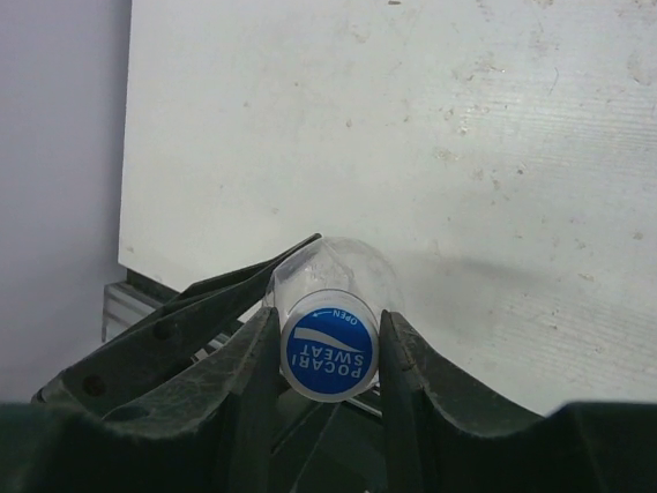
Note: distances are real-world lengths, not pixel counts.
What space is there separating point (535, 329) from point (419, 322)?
0.101 m

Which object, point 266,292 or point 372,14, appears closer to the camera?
point 266,292

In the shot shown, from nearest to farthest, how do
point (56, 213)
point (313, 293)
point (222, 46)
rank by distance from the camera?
point (313, 293) < point (222, 46) < point (56, 213)

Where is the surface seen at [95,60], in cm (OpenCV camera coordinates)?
(-30.0, -24.0, 65.2)

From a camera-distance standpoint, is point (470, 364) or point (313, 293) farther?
point (470, 364)

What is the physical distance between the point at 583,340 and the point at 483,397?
0.335m

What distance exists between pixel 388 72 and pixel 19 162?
46.0 centimetres

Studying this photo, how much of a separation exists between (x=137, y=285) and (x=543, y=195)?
0.562m

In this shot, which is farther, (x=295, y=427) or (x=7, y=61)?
(x=7, y=61)

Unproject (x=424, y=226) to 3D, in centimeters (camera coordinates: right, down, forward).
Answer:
(8.4, -1.7, 43.8)

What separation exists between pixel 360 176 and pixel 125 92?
0.408 metres

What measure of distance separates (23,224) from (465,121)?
547 mm

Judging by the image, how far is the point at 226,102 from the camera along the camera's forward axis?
56.6 centimetres

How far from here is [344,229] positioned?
48.9 cm

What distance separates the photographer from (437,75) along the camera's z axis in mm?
419

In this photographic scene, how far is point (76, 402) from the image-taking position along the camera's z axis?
163 millimetres

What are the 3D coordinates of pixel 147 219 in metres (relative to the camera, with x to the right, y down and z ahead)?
(-0.243, -0.035, 0.678)

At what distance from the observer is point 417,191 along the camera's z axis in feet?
1.440

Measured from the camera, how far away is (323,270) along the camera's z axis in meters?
0.184

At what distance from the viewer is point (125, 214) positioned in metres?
0.704

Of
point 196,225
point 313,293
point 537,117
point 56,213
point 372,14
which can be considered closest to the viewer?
point 313,293

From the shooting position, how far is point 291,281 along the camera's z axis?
7.34 inches

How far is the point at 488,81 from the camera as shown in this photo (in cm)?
39.4
